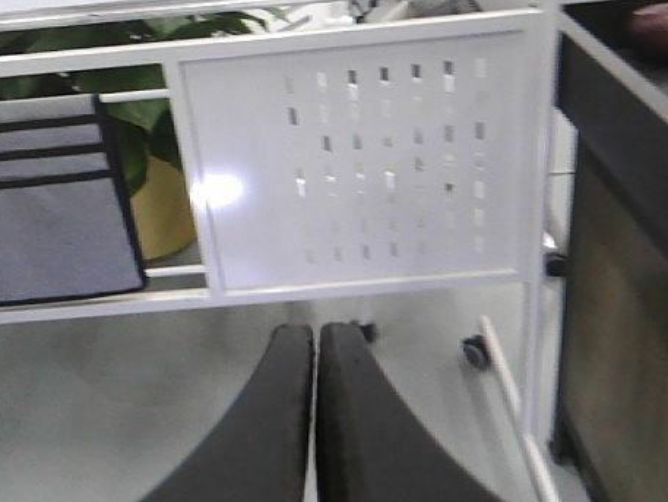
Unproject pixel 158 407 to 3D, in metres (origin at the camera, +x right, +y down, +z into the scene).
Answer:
(-0.352, 0.312, 1.472)

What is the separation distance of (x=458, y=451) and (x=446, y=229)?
50.6 cm

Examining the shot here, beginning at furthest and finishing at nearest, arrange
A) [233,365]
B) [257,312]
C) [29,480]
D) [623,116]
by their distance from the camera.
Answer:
[257,312]
[233,365]
[29,480]
[623,116]

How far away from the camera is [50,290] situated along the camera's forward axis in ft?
3.41

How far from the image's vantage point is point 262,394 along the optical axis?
0.09 m

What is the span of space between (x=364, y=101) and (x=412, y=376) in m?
0.75

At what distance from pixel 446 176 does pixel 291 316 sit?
31.67 inches

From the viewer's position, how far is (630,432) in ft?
3.06

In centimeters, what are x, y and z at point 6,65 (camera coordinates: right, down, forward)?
(-39.2, -22.2, 84.7)

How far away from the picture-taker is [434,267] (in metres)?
1.05

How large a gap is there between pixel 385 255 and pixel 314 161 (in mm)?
177

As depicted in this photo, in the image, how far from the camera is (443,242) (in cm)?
102.5

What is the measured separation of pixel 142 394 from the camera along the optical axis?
1508 millimetres

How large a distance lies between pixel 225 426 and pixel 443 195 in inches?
36.28

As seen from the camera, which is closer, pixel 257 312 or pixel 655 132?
pixel 655 132

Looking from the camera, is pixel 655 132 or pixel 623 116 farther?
pixel 623 116

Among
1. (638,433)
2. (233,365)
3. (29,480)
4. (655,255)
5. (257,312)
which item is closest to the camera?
(655,255)

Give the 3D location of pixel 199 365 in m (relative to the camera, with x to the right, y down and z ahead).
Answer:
(-0.290, 0.245, 1.574)

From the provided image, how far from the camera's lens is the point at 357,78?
0.89m

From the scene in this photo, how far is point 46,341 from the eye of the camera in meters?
1.68

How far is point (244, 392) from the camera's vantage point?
0.09 metres

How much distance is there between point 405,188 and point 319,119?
0.505 feet

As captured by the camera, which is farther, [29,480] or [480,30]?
[29,480]
